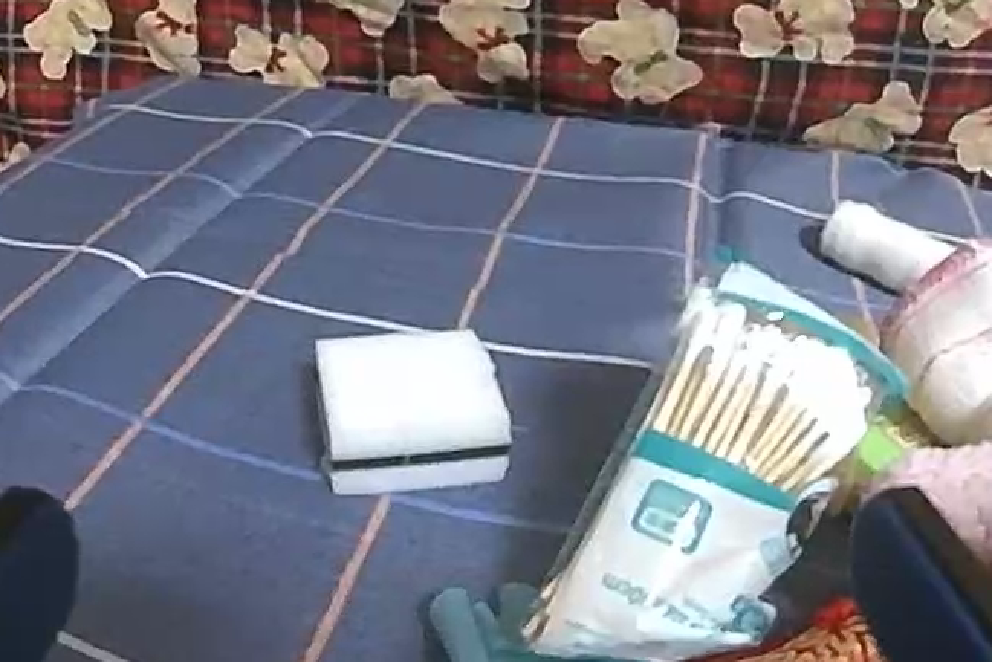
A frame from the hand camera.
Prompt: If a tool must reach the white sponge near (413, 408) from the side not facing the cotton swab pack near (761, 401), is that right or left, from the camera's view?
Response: left

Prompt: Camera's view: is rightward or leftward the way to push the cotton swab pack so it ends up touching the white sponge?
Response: leftward

